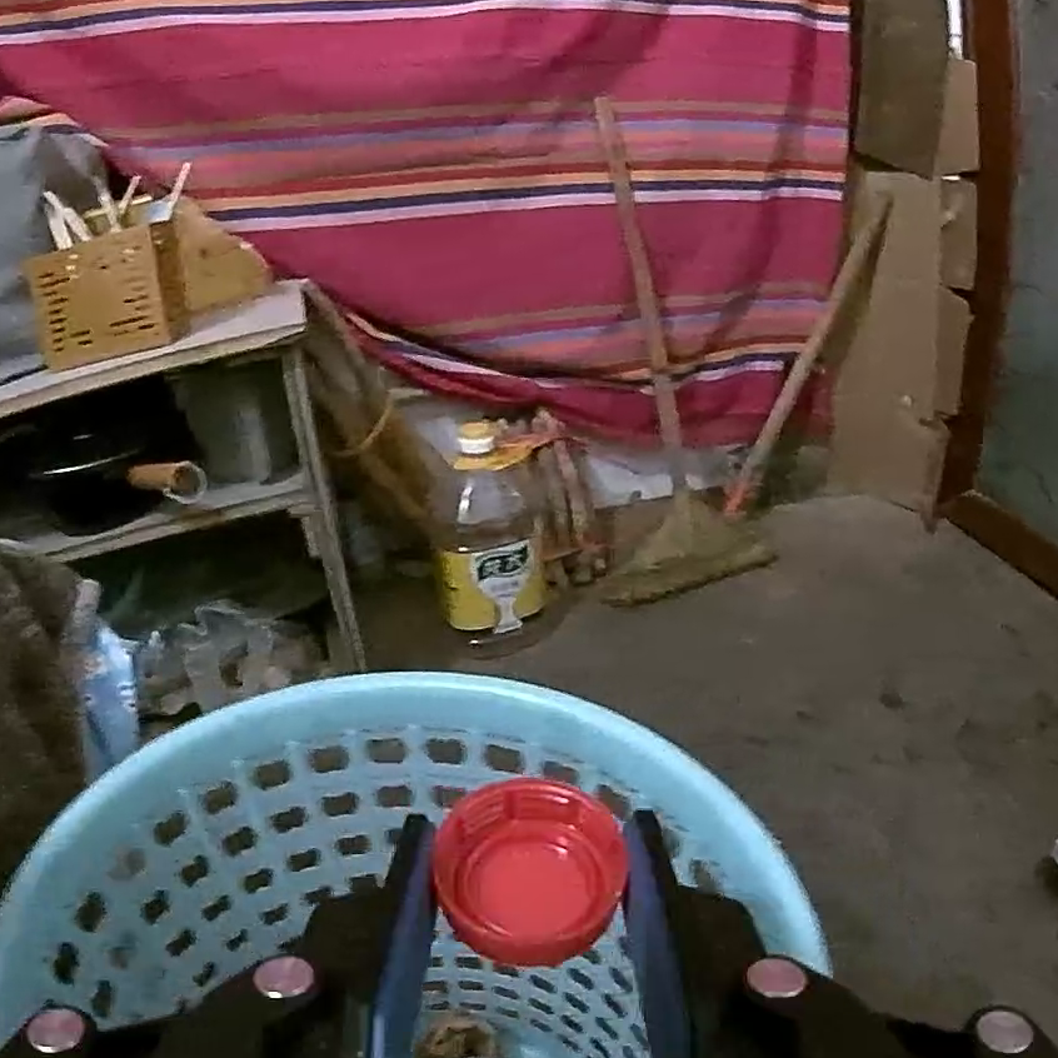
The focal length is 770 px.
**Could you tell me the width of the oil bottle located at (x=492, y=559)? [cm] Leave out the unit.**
13.8

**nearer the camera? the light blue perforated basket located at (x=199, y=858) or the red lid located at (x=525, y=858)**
red lid

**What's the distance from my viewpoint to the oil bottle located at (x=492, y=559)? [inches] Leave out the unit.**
42.3

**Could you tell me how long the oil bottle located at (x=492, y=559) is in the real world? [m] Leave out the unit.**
0.343

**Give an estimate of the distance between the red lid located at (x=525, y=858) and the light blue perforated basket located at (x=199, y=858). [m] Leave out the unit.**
0.219

